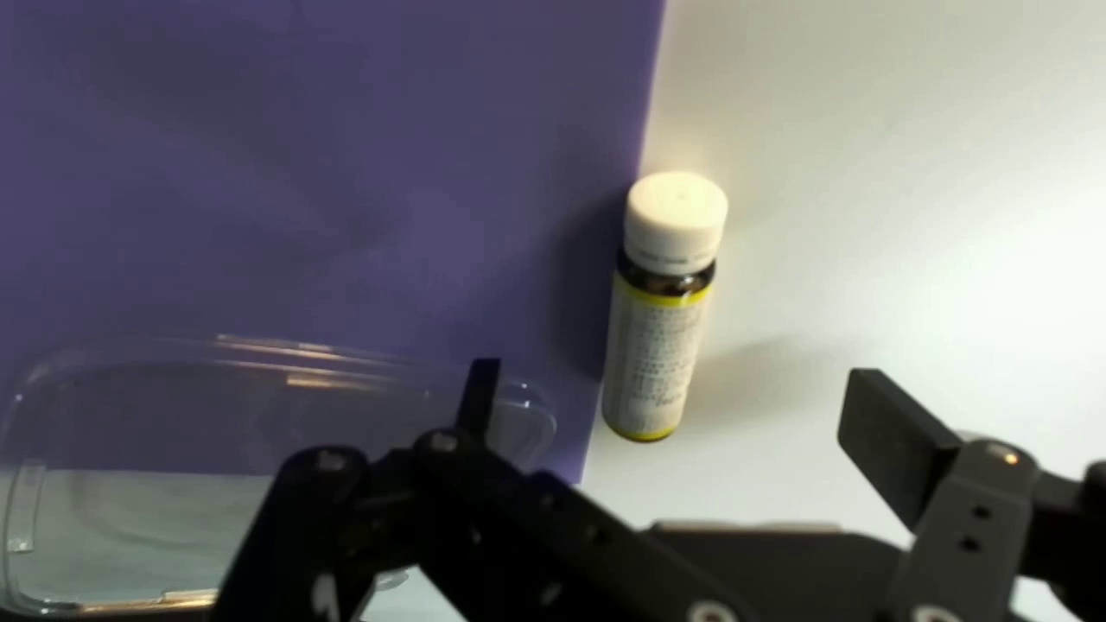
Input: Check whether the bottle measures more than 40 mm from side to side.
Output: Nope.
